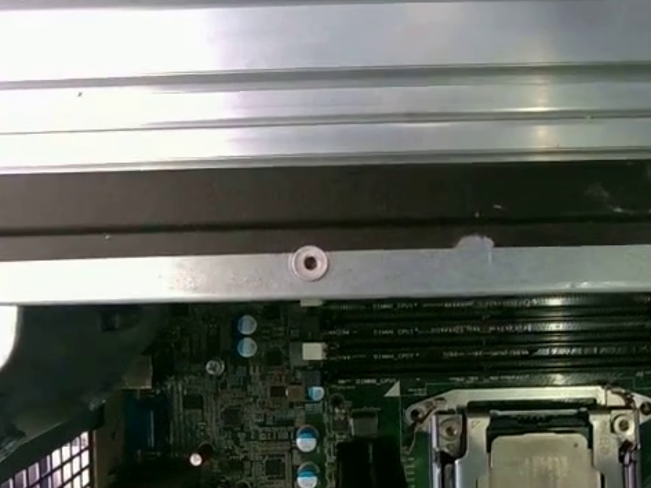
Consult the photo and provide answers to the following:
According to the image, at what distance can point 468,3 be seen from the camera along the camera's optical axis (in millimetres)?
254

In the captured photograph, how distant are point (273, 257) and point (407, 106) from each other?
198 mm

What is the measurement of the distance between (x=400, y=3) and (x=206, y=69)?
96 millimetres

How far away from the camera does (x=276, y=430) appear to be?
22.2cm

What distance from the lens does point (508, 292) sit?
0.249ft

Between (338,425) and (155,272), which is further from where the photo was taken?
(338,425)

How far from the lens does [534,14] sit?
254mm

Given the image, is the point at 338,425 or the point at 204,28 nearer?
the point at 338,425

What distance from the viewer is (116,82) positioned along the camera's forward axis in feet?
0.85

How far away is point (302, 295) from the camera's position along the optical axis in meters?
0.08

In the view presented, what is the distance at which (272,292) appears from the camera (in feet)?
0.25

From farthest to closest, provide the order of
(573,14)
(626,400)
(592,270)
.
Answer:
(573,14), (626,400), (592,270)

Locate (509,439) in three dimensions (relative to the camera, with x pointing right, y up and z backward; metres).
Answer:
(0.072, -0.077, -0.212)

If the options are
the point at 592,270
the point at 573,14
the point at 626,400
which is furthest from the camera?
the point at 573,14

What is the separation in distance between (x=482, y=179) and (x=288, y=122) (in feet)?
0.63

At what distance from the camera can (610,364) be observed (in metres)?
0.22

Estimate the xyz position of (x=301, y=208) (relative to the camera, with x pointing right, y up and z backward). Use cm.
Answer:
(-0.3, 0.5, -7.6)

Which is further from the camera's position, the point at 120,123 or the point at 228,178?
the point at 120,123

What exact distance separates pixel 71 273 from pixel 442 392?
17.5cm

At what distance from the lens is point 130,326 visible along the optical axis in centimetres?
15.3

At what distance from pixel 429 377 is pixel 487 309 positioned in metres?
0.04

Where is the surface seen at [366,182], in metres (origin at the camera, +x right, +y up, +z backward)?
(0.006, 0.008, -0.076)

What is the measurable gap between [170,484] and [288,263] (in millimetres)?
160
